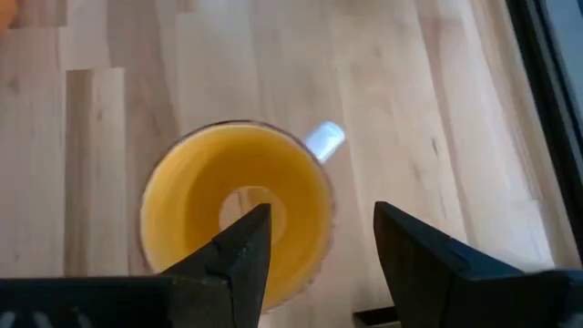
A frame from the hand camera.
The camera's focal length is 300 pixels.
Direction to move the gripper sideways, toward the yellow-lined mug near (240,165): left.
best vertical move in the frame to get closer to the pale handle: up
the location of the pale handle near (324,139) relative to the yellow-lined mug near (240,165), in camera left/right, up/down, forward/back: 4.4 centimeters right, 1.4 centimeters up and 0.6 centimeters forward
